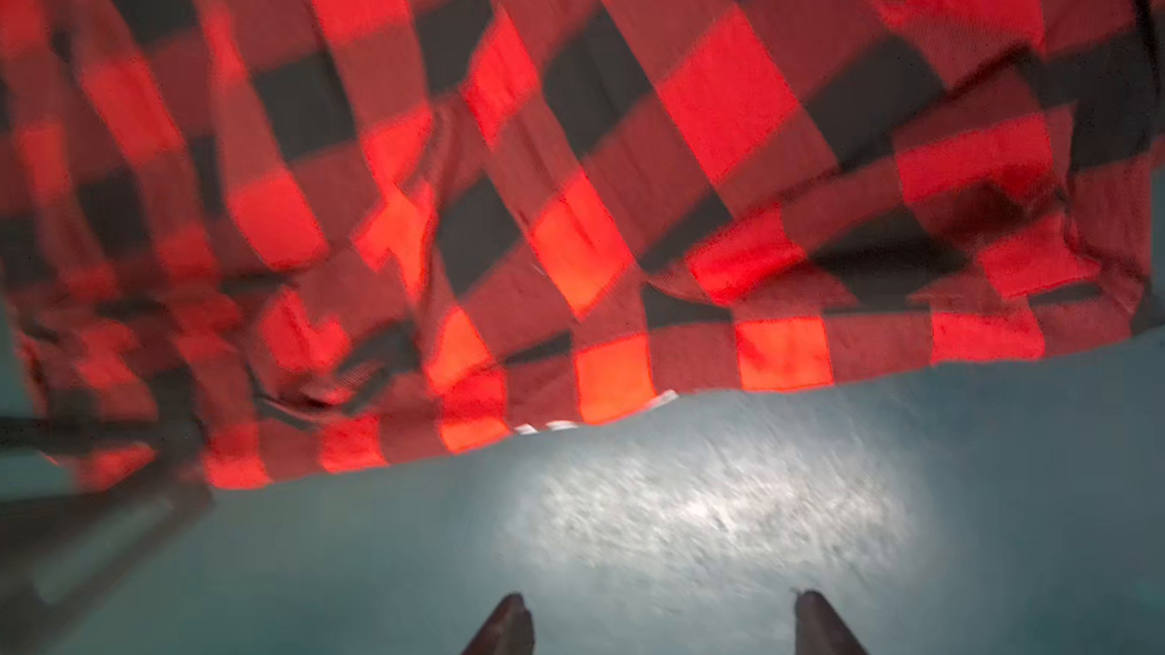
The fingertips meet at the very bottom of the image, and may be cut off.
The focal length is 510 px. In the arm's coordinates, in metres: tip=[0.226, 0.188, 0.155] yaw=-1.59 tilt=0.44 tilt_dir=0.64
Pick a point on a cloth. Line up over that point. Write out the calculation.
Cloth: pixel (419, 175)
Where the gripper would land: (729, 415)
Offset right in the image ≈ -0.144 m
Offset up in the image ≈ 0.102 m
Image right, in the arm's axes = (cos(yaw), sin(yaw)) = (cos(-1.59), sin(-1.59)) = (-0.019, -1.000)
Image up, in the arm's axes = (-sin(yaw), cos(yaw)) = (1.000, -0.019)
Move = offset right × image right + offset up × image up = -0.144 × (-0.019, -1.000) + 0.102 × (1.000, -0.019) = (0.105, 0.142) m
Goal = tip + move = (0.226, 0.188) + (0.105, 0.142) = (0.331, 0.330) m
Length of the move = √(0.105² + 0.142²) = 0.177 m
Lined up to begin with (within 0.02 m)? 0.177 ≥ 0.02, so no
